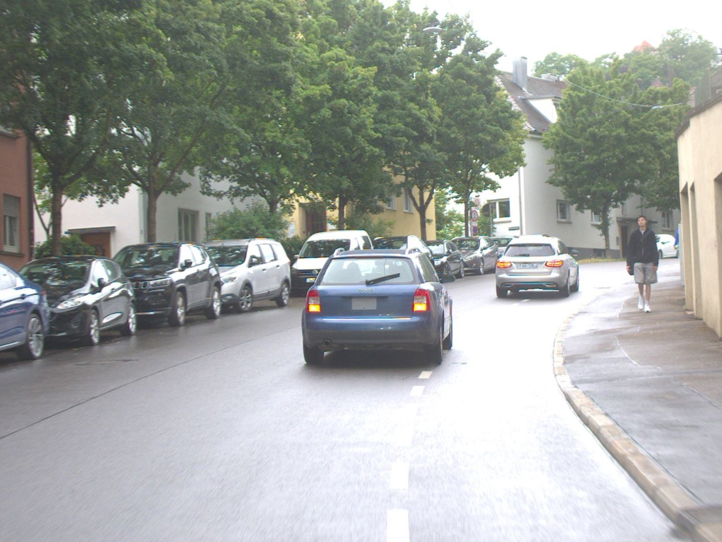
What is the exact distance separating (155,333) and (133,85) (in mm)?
7734

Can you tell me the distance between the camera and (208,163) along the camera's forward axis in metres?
43.1

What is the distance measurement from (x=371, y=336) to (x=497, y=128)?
43.9 metres

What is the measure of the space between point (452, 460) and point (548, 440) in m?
1.44

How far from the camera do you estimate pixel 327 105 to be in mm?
46012

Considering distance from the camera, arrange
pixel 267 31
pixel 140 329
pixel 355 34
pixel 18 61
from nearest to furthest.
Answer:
pixel 140 329
pixel 18 61
pixel 267 31
pixel 355 34

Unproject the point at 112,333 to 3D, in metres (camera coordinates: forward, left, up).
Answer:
(25.84, 4.02, -1.00)

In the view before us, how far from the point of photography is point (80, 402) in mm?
15483

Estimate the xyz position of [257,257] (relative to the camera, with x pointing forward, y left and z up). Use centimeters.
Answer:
(3694, 239, 30)

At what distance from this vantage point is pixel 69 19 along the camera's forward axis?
2403 centimetres

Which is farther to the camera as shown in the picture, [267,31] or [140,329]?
[267,31]

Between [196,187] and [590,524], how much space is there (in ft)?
111

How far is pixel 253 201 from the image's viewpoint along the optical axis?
2162 inches

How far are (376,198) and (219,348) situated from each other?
32926mm

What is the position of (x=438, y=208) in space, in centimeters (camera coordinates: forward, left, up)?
(6403, -310, 246)

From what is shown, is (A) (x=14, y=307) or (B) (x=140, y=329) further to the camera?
(B) (x=140, y=329)

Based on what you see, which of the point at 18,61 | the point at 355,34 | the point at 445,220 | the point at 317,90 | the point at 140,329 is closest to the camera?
the point at 140,329

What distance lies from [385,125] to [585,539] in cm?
4093

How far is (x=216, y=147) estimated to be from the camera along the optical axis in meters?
42.3

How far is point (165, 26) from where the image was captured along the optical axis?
3095 cm

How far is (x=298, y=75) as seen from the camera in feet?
125

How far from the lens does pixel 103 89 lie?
2927cm

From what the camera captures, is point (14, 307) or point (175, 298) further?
point (175, 298)
